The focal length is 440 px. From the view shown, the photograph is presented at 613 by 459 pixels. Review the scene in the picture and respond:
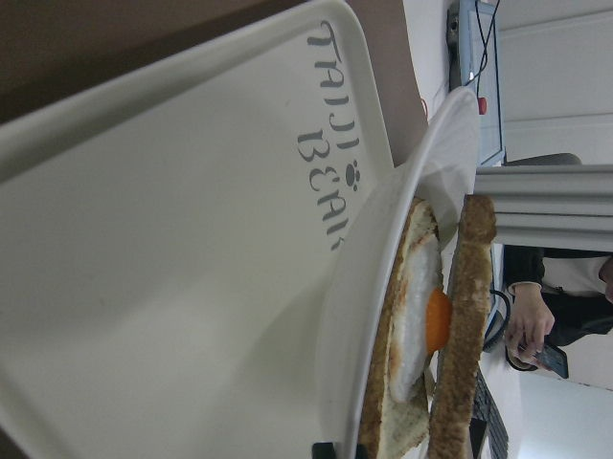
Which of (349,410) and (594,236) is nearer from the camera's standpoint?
(349,410)

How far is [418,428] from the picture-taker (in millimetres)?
145

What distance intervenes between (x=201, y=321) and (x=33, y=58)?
117mm

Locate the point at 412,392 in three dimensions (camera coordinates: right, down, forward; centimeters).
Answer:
(3.3, 5.1, 14.0)

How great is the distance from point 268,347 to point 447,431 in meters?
0.120

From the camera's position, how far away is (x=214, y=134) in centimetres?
20.1

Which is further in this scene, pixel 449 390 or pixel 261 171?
pixel 261 171

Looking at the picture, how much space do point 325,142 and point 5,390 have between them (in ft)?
0.651

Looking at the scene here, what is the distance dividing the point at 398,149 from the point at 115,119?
22.8 centimetres

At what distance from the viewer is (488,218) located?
0.149 m

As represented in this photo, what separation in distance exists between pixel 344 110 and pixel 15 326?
215 mm

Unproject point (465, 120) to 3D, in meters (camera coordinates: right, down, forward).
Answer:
(0.065, -0.046, 0.182)

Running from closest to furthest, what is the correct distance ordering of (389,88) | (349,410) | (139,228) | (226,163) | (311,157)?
(349,410) < (139,228) < (226,163) < (311,157) < (389,88)

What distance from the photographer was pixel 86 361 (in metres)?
0.154

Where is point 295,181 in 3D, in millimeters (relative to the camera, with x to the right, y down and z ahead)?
(-6, -28, 247)

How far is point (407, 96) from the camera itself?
1.155 ft

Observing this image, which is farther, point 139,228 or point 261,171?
point 261,171

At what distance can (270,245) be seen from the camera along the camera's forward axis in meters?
0.230

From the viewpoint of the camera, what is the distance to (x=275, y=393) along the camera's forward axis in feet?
0.758

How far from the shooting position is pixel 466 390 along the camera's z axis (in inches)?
5.05

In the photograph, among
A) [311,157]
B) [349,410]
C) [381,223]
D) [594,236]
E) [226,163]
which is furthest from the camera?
[594,236]

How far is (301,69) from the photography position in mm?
252
